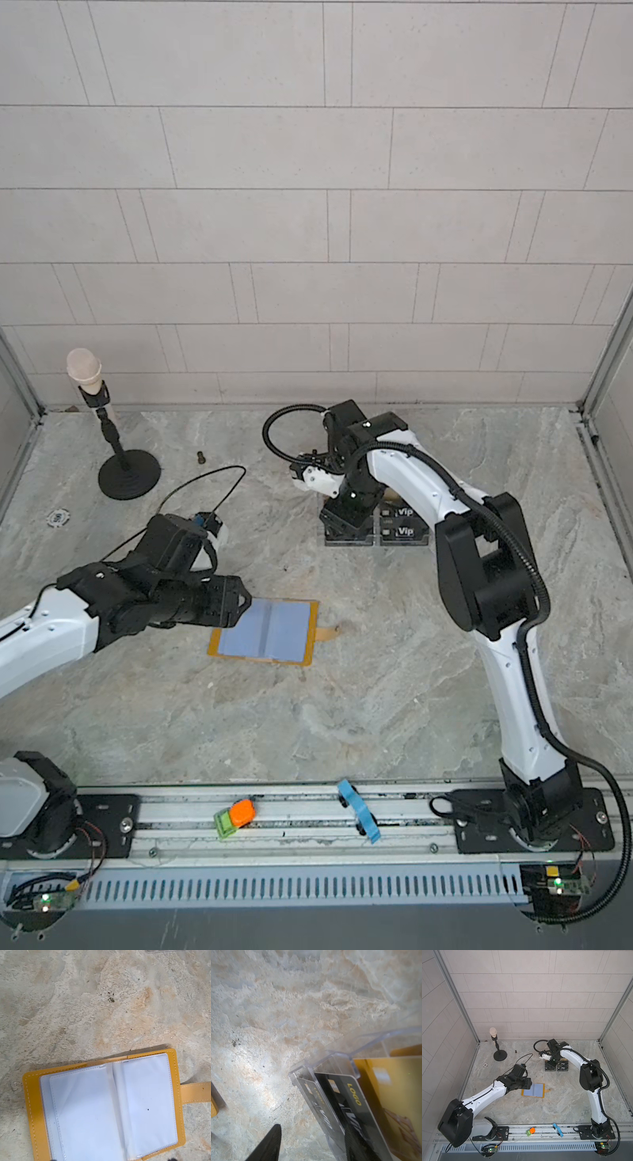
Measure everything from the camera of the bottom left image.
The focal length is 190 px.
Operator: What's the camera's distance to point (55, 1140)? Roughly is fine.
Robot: approximately 7 in
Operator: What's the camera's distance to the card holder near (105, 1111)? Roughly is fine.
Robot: approximately 7 in
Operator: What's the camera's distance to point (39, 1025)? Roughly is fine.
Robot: approximately 7 in
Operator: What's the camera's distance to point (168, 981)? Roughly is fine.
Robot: approximately 9 in
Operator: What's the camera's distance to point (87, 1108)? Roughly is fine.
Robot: approximately 7 in
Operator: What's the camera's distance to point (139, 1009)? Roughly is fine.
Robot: approximately 8 in
